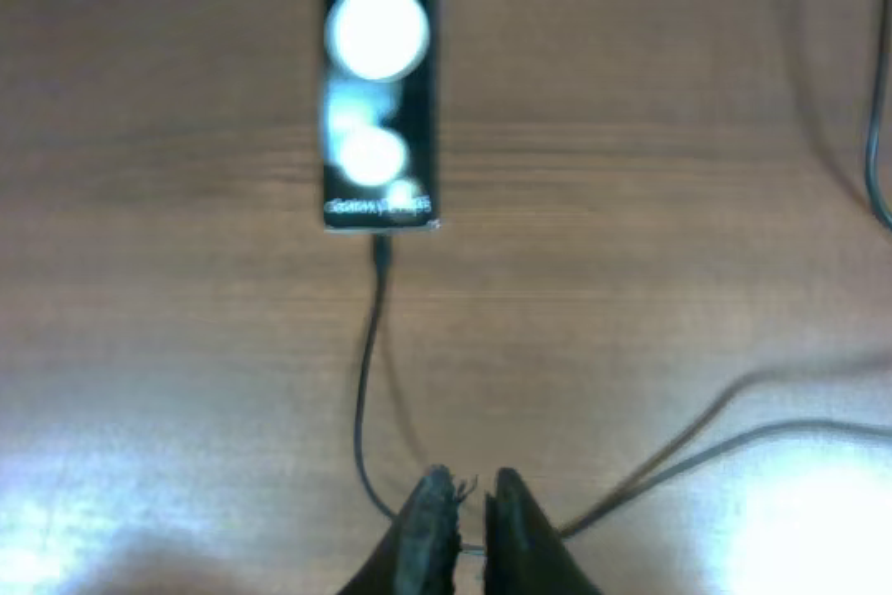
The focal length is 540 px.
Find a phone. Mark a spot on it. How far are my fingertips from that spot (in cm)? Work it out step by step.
Where the fingertips would meet: pixel (476, 493), depth ≈ 9.5 cm
Phone: pixel (377, 126), depth ≈ 32.1 cm
Forward = object depth - fingertip depth = 32.1 - 9.5 = 22.6 cm
Right of the fingertips ≈ -6.0 cm
Down from the fingertips ≈ -13.6 cm
Distance = √(forward² + right² + down²) = √(22.6² + (-6.0)² + (-13.6)²) = 27.1 cm
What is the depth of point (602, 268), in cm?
31.1
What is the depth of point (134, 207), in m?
0.34
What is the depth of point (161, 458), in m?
0.34
